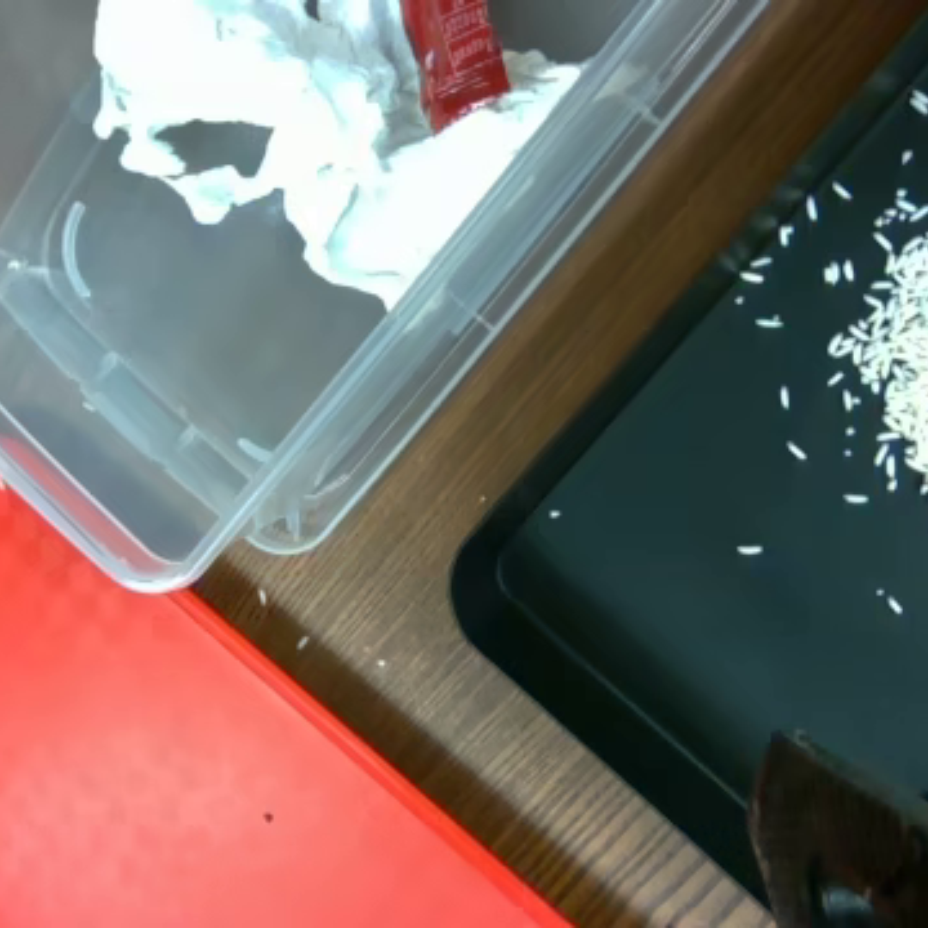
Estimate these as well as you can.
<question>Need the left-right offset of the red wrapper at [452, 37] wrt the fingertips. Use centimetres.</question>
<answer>right 3.0 centimetres</answer>
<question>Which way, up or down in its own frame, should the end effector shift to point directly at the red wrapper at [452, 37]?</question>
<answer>up</answer>
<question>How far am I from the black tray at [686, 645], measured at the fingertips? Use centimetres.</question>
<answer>21.8 centimetres</answer>
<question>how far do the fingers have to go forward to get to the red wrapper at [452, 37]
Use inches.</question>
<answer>8.4 inches</answer>
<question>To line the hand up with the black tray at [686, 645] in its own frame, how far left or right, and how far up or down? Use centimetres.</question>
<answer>right 11.2 centimetres, then down 10.1 centimetres</answer>
